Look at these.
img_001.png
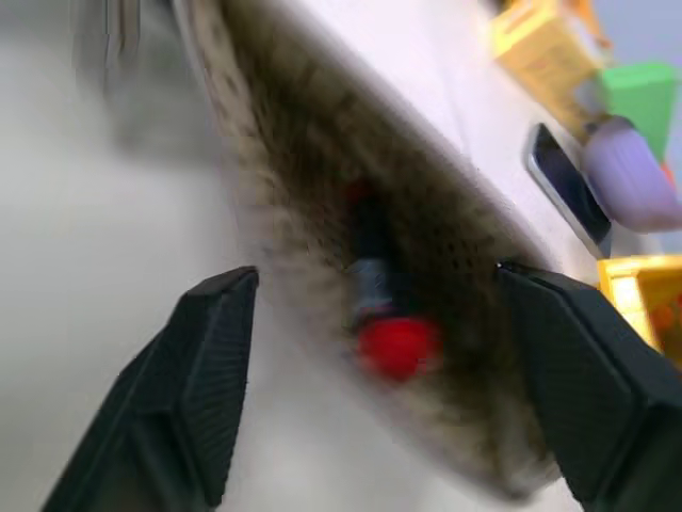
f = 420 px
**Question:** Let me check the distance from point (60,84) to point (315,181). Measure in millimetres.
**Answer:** 103

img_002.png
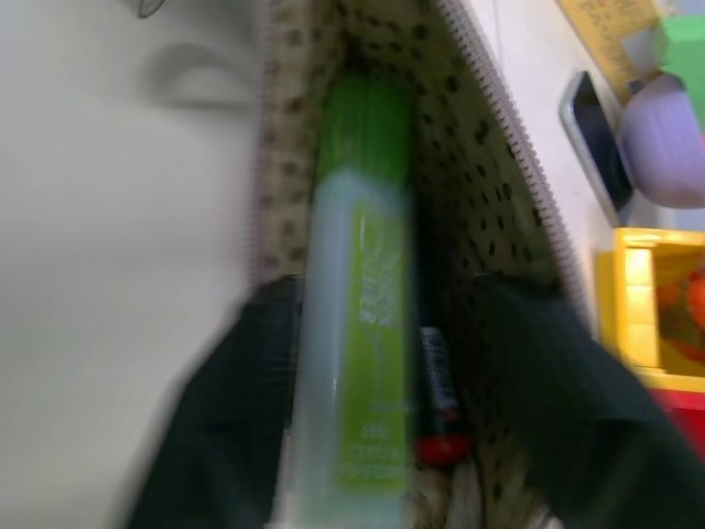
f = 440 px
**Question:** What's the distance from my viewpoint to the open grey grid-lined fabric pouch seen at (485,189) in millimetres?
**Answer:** 110

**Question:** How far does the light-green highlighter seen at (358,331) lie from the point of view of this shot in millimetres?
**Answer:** 106

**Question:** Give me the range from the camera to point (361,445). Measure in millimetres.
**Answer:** 98

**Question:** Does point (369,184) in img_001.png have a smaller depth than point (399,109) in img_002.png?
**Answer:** No

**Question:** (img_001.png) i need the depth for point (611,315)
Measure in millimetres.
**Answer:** 69

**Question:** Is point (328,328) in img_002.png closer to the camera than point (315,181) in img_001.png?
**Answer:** Yes

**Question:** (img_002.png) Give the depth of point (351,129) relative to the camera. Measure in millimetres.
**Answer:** 122

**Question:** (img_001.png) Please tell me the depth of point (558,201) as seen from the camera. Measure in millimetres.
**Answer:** 391

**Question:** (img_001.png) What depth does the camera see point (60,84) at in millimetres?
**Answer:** 145

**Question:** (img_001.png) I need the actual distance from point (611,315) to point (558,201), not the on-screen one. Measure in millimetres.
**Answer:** 364

